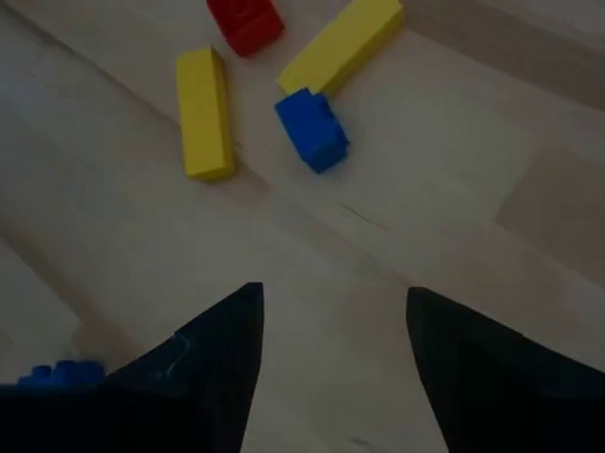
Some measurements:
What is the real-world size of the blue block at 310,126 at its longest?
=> 4.1 cm
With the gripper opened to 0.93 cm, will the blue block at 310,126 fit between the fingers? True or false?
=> False
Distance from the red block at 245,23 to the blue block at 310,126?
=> 7.8 cm
